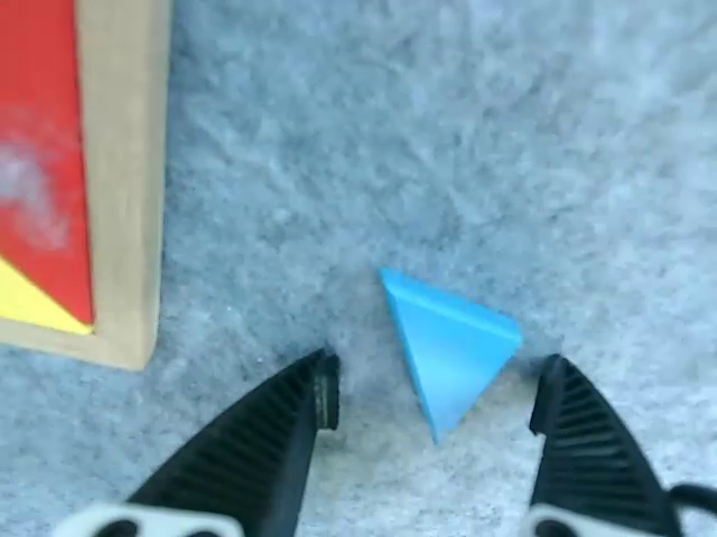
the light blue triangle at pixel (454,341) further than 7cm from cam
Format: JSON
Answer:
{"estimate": true}
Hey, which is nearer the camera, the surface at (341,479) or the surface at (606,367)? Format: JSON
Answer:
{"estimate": "surface at (606,367)"}
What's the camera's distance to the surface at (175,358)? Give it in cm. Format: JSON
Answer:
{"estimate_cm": 12.3}
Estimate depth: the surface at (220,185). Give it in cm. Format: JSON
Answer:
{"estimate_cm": 9.4}
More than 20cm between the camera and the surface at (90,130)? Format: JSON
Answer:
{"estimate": false}
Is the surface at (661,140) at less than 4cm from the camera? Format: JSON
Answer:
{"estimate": false}
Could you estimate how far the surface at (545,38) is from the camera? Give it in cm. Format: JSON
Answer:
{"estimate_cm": 7.6}
